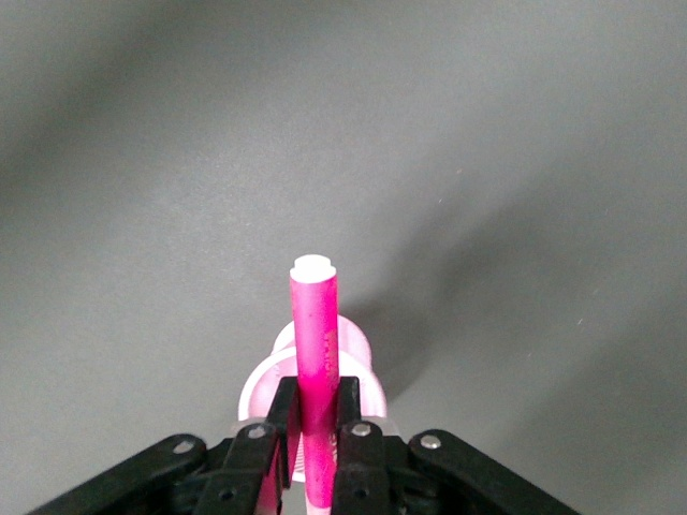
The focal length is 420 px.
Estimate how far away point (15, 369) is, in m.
0.35
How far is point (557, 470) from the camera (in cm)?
35.9
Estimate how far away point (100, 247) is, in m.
0.34
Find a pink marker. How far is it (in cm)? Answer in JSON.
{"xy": [313, 274], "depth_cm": 13.5}
